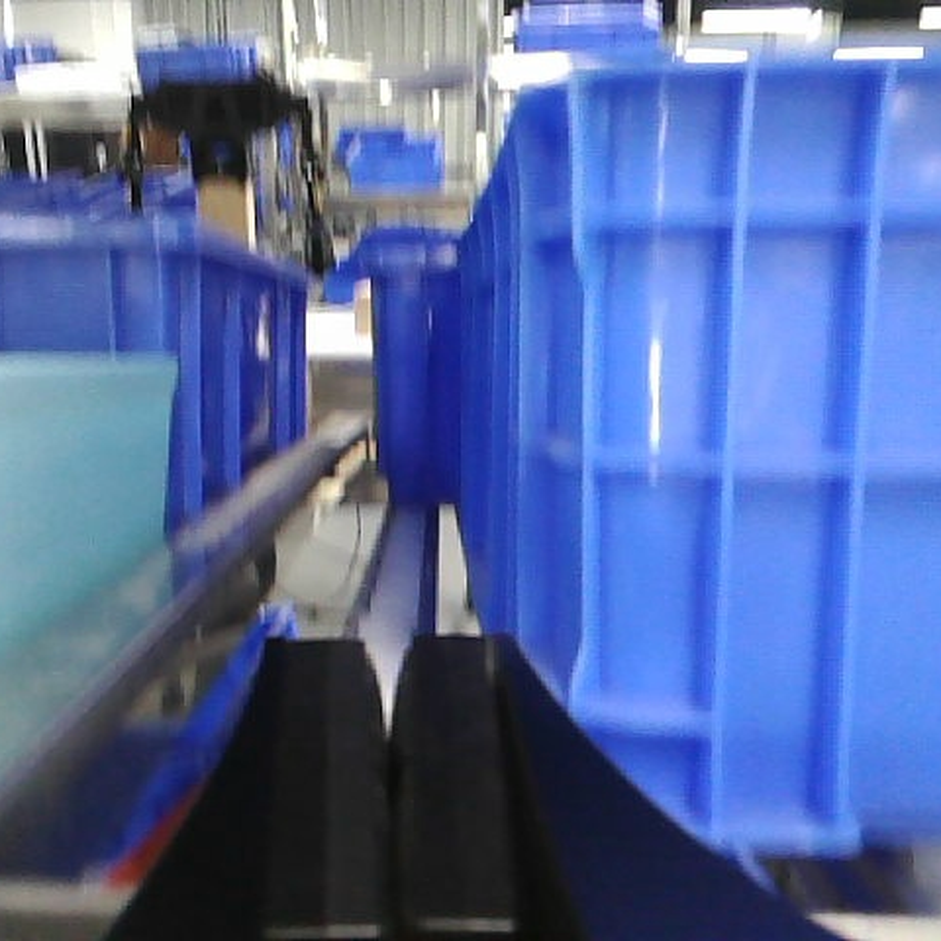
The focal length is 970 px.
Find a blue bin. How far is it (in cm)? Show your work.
Position in the image: (738, 347)
Opposite edges: (734, 65), (734, 845)
Size in pixels = 845 - 65 = 780 px
True size ≈ 18.2 cm
Depth = focal length · true size / size in pixels = 970 · 18.2 / 780 = 22.6 cm
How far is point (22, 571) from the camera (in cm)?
34.2
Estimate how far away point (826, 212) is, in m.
0.218
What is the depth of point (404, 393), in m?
0.685
